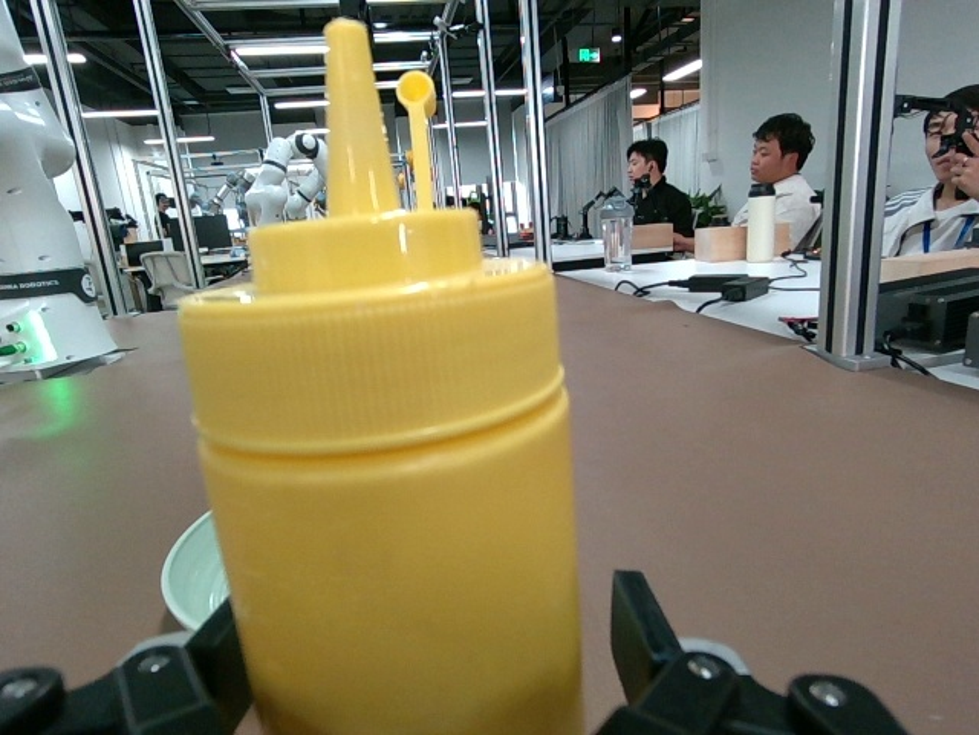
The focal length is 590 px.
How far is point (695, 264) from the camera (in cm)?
166.2
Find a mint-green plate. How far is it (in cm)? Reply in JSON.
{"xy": [191, 581], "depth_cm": 28.1}
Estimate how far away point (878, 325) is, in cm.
66.0
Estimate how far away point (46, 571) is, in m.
0.333
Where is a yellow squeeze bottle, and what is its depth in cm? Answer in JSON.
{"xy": [378, 383], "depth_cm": 7.7}
